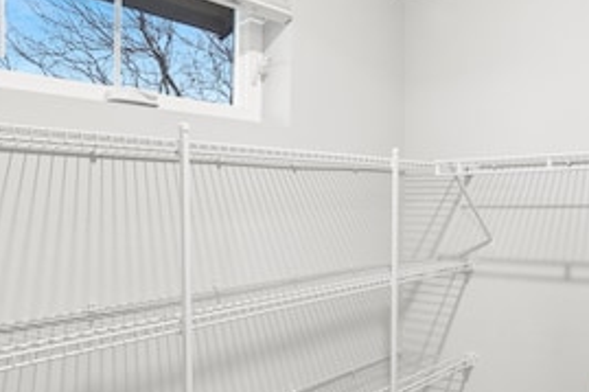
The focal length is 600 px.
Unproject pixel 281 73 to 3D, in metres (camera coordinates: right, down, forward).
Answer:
(-0.02, -0.42, 2.14)

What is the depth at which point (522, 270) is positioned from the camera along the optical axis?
2196mm

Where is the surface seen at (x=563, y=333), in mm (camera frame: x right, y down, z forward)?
(1000, 513, 2067)

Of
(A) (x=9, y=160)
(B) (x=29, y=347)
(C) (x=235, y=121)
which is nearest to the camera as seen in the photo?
(B) (x=29, y=347)

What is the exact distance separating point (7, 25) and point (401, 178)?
57.9 inches

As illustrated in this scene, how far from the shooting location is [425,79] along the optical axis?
2518mm

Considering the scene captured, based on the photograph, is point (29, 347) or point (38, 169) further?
point (38, 169)

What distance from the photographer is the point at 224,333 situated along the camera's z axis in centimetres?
190

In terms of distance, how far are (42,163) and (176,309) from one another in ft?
1.64

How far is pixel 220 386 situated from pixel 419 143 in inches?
49.8

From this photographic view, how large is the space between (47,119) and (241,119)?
61 centimetres

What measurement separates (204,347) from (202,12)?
1045 millimetres

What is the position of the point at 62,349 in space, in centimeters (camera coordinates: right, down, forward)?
(-47, 33, 146)

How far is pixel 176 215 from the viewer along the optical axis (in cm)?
181

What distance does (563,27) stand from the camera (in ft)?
6.83

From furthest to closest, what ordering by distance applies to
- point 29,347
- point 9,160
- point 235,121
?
point 235,121 > point 9,160 > point 29,347

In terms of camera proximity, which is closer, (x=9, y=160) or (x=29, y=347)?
(x=29, y=347)

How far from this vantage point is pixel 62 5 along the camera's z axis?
1770mm

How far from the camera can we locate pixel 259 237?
201 cm

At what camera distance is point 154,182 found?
5.78 ft

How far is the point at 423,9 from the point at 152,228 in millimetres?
1485

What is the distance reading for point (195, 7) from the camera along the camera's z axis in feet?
6.72
